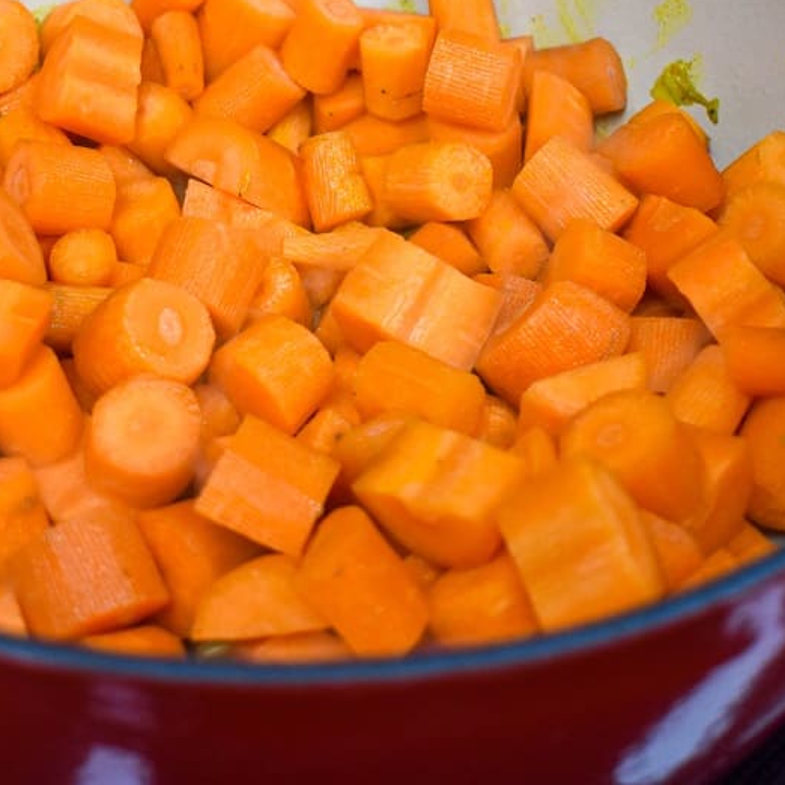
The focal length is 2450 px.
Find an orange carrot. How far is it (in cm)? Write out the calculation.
Location: (441, 494)
Opposite edges: (361, 471), (497, 510)
Span in the image = √((497 − 361)² + (510 − 471)²) = 141 px
Real span ≈ 2.4 cm
Depth = focal length × real span / span in the image = 2450 × 2.4 / 141 = 41.7 cm
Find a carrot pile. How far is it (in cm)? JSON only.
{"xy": [281, 325], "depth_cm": 47.4}
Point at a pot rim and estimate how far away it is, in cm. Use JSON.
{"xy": [253, 675], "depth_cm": 33.9}
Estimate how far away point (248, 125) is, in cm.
54.0
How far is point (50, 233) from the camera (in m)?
0.513
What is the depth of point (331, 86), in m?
0.542
